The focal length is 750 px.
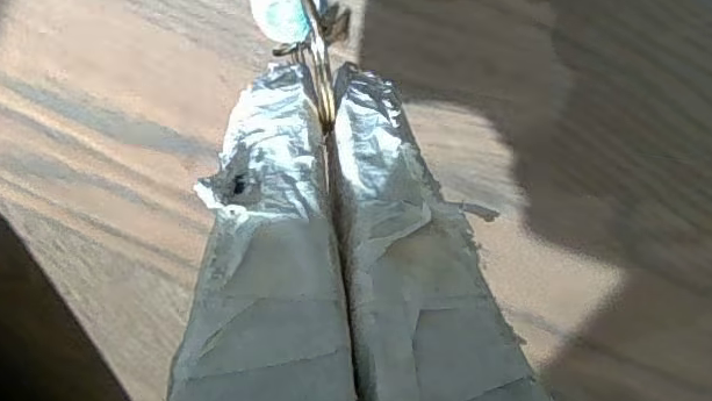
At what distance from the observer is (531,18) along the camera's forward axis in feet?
0.909

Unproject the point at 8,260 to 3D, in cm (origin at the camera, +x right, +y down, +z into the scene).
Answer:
(-18.8, 3.3, 38.5)

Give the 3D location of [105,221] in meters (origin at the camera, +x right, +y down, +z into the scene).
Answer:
(-0.125, 0.011, 0.359)

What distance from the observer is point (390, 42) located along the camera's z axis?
28.8 cm

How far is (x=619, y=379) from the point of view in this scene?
37.7 cm

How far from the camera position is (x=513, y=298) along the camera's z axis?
353 mm

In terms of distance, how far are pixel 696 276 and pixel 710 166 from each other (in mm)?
55

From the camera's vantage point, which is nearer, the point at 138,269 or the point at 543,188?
the point at 543,188

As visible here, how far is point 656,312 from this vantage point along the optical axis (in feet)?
1.148

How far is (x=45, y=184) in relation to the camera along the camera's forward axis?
0.350m

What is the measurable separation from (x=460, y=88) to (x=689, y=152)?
0.295ft

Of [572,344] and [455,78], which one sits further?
[572,344]

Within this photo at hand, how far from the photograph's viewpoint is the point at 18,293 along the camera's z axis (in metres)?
0.399

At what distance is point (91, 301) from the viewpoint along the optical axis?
0.393 m

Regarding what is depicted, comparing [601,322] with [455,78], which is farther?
[601,322]

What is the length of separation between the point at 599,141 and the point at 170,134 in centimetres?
17.7
